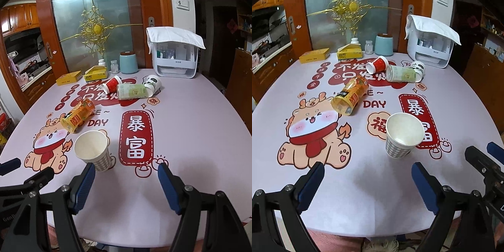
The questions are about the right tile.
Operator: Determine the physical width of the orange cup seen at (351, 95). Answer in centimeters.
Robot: About 5.8 centimeters
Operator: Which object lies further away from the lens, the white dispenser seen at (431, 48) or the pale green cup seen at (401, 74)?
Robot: The white dispenser
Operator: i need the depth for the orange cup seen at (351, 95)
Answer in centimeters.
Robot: About 29.6 centimeters
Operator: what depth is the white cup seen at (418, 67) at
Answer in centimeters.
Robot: About 40.1 centimeters
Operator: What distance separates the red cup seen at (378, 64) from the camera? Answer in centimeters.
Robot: About 42.1 centimeters
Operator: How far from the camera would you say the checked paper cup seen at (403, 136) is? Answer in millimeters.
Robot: About 226 millimeters
